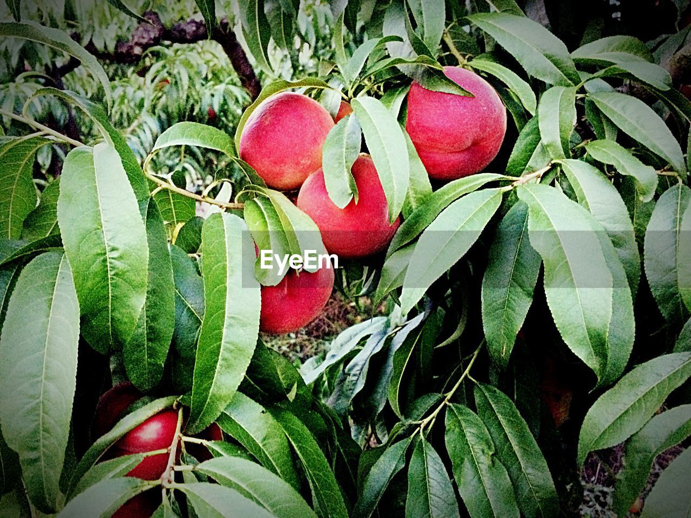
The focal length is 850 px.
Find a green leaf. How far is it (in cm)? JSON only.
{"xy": [223, 319], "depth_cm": 50.1}
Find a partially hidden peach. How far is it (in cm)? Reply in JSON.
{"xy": [456, 125], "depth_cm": 59.2}
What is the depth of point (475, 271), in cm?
63.7
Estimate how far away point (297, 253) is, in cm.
54.3
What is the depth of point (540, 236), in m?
0.518
